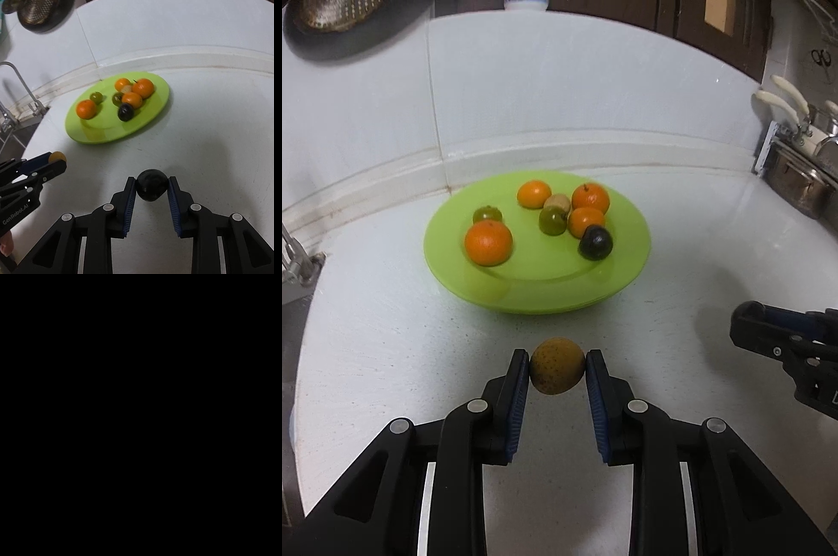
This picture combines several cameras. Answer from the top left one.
[request] Distance, the spot at pixel (161, 75) to the black round fruit at (152, 188) in mm? Use a full sentence.
[reply] Measured point to point, the spot at pixel (161, 75) and the black round fruit at (152, 188) are 301 millimetres apart.
[request] closest to cam between the spot at pixel (232, 139) and the black round fruit at (152, 188)? Use a full sentence.
[reply] Of the two, the spot at pixel (232, 139) and the black round fruit at (152, 188), the one nearest the camera is the black round fruit at (152, 188).
[request] Is the spot at pixel (161, 75) at less than 210 millimetres from the camera? Return a boolean.
[reply] False
[request] I'd like the distance from the camera to the spot at pixel (95, 89). Report lengths in mm. Use a full sentence.
[reply] The spot at pixel (95, 89) is at a depth of 329 millimetres.
[request] From where this photo was taken, how far away is the spot at pixel (239, 127) in mm? Use a full sentence.
[reply] The distance between the camera and the spot at pixel (239, 127) comes out to 176 millimetres.
[request] Need the farther of the spot at pixel (92, 223) and the spot at pixel (134, 158) from the camera. Use a full sentence.
[reply] Of the spot at pixel (92, 223) and the spot at pixel (134, 158), the one farther from the camera is the spot at pixel (134, 158).
[request] What's the range from the camera to the spot at pixel (239, 211) in mm? Use a full sentence.
[reply] In this image, the depth of the spot at pixel (239, 211) is roughly 108 millimetres.
[request] For the log: distance between the spot at pixel (239, 211) and the spot at pixel (232, 139) in mm? Use a full sentence.
[reply] Going straight from the spot at pixel (239, 211) to the spot at pixel (232, 139) covers 101 millimetres.
